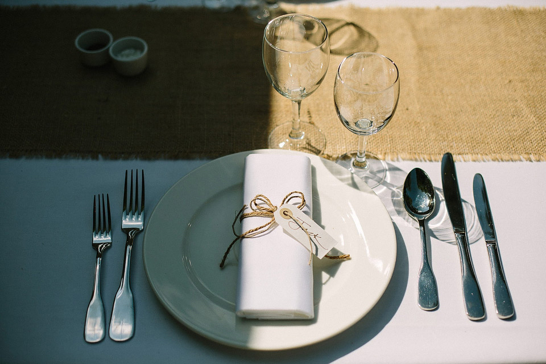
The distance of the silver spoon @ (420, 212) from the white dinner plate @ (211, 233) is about 24.1 cm.
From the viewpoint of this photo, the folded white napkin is 61.8 cm away.
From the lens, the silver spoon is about 69.5 cm away.
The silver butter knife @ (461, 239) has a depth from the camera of 67.1 cm.
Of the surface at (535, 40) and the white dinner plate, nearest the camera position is the white dinner plate.
